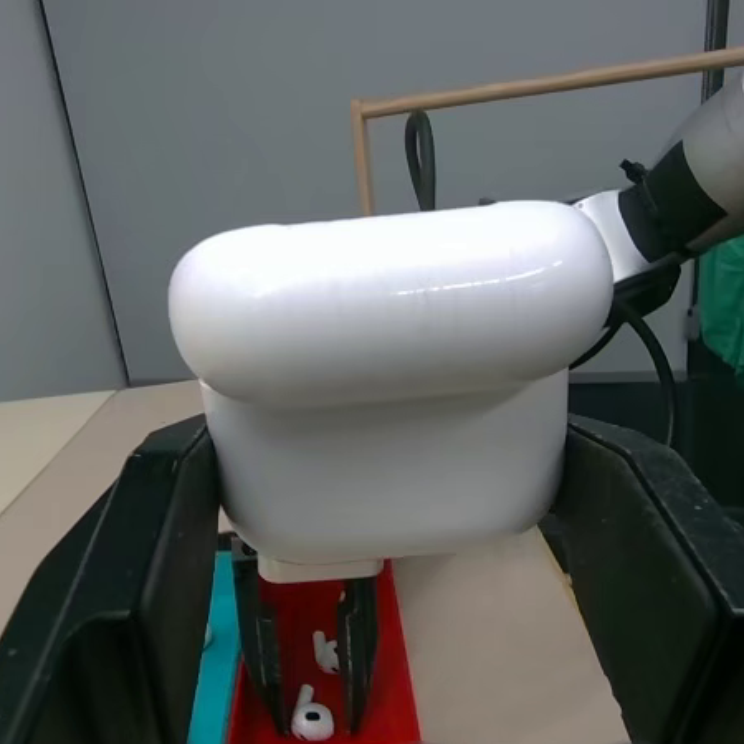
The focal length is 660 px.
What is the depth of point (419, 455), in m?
0.087
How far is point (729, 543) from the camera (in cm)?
6.3
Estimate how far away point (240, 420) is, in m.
0.086
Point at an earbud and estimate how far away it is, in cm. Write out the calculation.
Position in the image: (311, 723)
Opposite edges: (312, 686), (312, 739)
Span in pixels = 739 - 686 = 53 px
Physical span ≈ 2.2 cm
Depth = focal length × physical span / span in pixels = 660 × 2.2 / 53 = 27.4 cm
